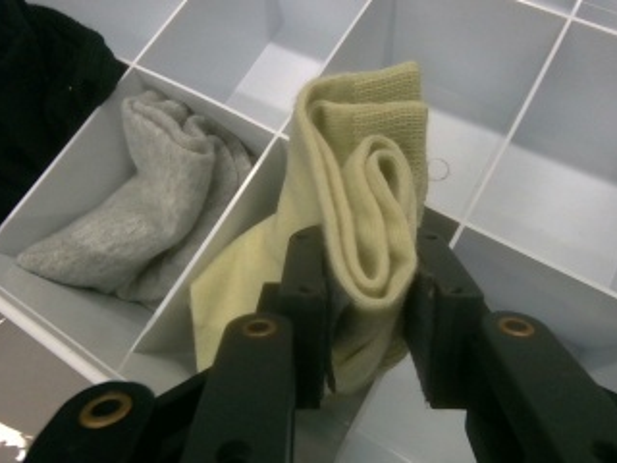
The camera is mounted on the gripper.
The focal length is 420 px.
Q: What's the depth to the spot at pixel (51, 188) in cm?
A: 14.0 centimetres
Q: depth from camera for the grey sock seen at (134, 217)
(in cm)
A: 13.6 centimetres
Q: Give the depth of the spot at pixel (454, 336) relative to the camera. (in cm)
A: 6.9 centimetres
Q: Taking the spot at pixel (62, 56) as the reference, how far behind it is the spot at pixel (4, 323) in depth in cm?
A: 4.3 centimetres
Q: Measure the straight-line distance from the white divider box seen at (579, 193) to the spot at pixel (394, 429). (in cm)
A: 11.8 centimetres
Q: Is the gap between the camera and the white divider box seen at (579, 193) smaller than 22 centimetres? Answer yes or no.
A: yes
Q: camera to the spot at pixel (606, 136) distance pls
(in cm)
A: 15.7 centimetres
